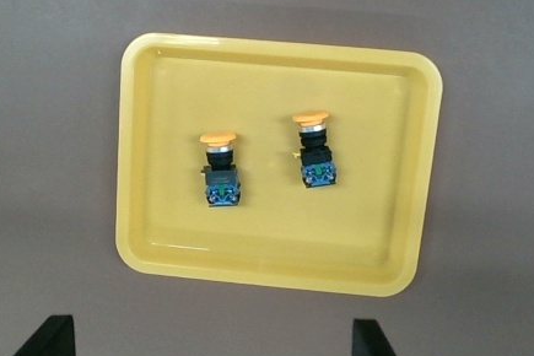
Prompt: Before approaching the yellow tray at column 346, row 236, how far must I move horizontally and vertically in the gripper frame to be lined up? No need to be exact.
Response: Right: 5in, down: 3in.

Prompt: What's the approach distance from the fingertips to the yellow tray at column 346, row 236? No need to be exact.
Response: 15in.

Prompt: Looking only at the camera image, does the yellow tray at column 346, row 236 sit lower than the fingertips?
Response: No.

